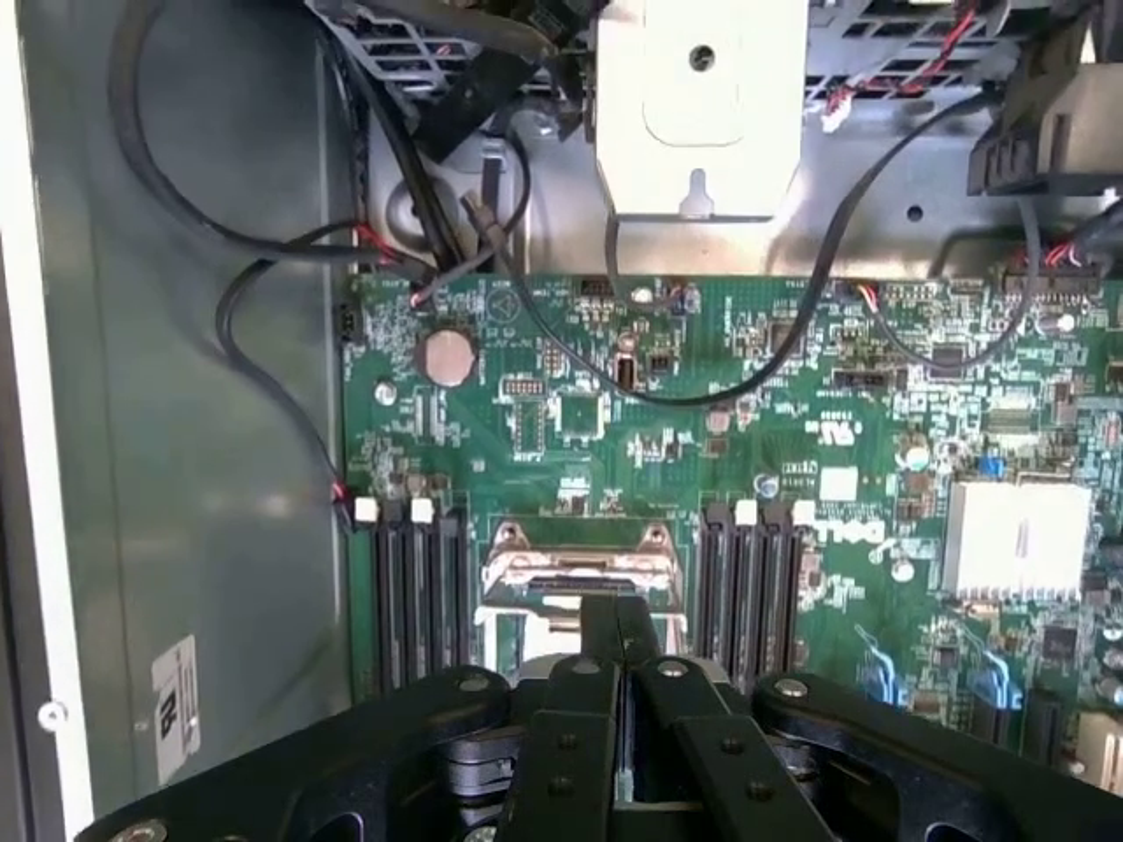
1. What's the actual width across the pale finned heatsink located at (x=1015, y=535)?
5.1 centimetres
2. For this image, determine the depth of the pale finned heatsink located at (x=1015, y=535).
24.8 centimetres
